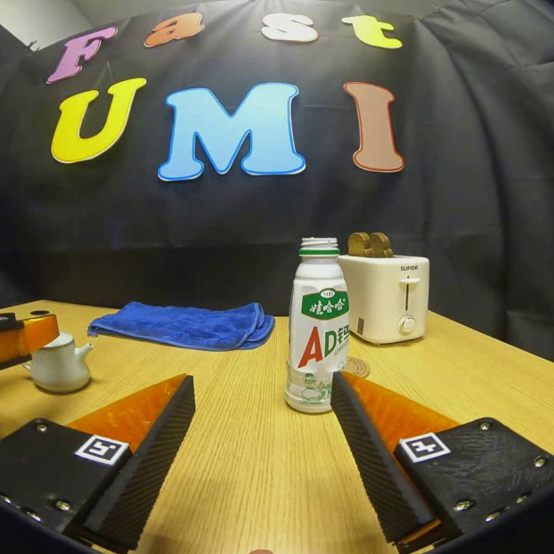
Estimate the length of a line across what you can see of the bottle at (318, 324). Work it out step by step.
Real size ≈ 5.6 cm
Endpoints: (289, 323), (348, 327)
Size in the image = √((348 − 289)² + (327 − 323)²) = 59 px
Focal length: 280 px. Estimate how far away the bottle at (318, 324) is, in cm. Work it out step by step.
Depth = focal length × real size ÷ size in the image = 280 × 5.6 ÷ 59 = 26.6 cm
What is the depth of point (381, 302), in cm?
42.4
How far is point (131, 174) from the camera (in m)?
0.64
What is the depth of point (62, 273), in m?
0.68
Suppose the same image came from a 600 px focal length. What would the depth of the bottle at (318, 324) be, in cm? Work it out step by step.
Depth = focal length × real size ÷ size in the image = 600 × 5.6 ÷ 59 = 56.9 cm
